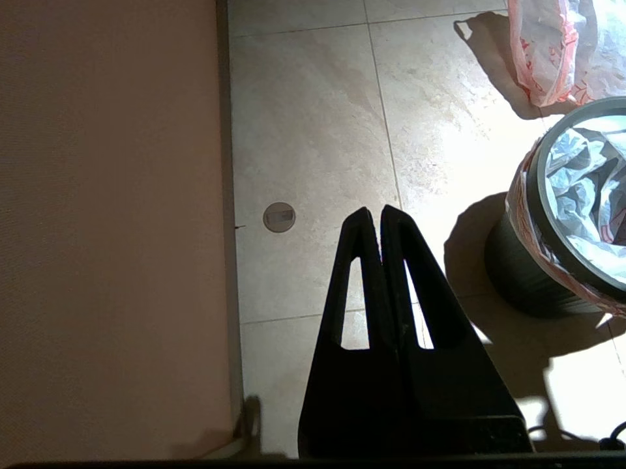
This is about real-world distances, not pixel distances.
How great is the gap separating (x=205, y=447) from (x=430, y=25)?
92.7 centimetres

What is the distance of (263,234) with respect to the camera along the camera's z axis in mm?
785

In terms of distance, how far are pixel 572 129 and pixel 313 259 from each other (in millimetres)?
451

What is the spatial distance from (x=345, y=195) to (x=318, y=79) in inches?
10.85

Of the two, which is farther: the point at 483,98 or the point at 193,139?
the point at 483,98

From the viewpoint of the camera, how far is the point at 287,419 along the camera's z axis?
67.8 centimetres

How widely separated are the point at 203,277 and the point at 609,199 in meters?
0.57

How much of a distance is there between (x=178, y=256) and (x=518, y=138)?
2.236ft

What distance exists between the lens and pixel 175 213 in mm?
510

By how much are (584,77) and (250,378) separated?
0.78 metres

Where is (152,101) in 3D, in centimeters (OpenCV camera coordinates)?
(-18.1, -15.0, 48.6)

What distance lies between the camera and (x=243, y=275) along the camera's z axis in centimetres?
76.0

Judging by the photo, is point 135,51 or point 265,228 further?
point 265,228

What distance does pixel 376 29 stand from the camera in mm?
935

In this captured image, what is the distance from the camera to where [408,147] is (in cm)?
82.9

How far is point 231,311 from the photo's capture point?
697 mm

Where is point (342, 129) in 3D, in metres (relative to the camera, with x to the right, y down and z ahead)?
(0.058, -0.212, 0.853)

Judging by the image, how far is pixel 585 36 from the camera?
0.65m

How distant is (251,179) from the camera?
2.704 ft

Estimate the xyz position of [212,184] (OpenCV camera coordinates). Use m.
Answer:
(-0.161, -0.081, 0.688)
